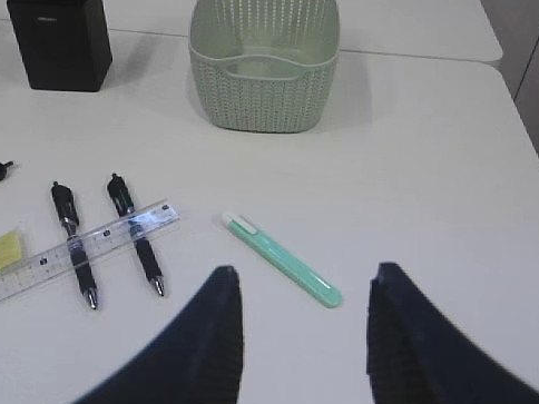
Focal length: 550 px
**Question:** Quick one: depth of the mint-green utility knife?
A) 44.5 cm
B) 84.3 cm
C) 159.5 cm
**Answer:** A

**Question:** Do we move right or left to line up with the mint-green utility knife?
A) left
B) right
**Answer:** A

